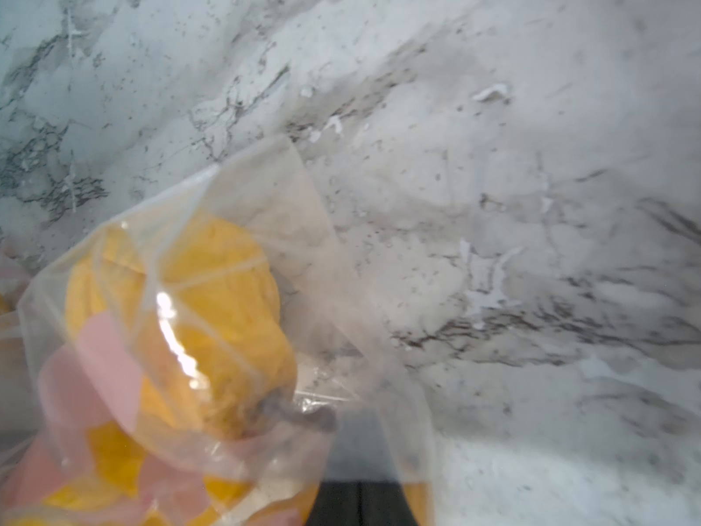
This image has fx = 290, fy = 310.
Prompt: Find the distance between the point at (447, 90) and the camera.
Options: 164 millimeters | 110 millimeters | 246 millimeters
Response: 110 millimeters

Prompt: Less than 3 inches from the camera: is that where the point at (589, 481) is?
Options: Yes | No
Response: No

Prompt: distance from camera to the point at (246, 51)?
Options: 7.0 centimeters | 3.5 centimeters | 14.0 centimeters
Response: 14.0 centimeters

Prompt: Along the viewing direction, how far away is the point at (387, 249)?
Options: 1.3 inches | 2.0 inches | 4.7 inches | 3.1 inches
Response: 4.7 inches

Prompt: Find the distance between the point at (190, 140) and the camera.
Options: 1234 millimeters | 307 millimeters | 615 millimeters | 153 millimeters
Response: 153 millimeters

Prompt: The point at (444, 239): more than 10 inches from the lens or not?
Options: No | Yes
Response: No

